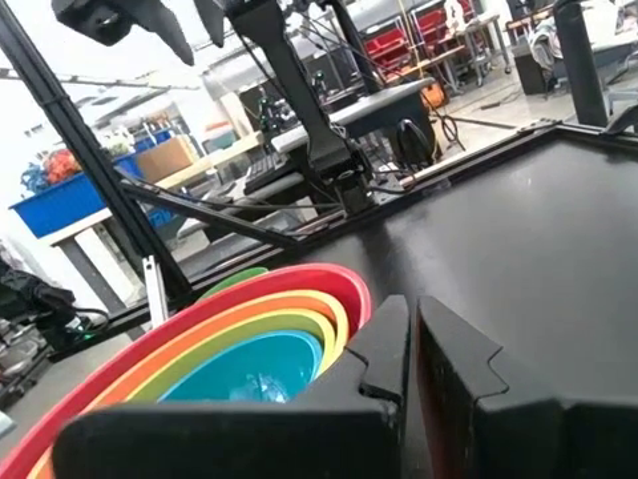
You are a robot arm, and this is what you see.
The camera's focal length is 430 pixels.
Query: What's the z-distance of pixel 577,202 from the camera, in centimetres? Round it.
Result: about 44 centimetres
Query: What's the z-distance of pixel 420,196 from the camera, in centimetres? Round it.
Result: about 65 centimetres
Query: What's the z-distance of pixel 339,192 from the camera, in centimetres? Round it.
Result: about 67 centimetres
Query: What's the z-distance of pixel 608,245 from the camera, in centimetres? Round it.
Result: about 35 centimetres
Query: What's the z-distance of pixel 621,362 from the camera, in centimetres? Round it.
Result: about 24 centimetres
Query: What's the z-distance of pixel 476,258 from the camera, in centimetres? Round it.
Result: about 42 centimetres
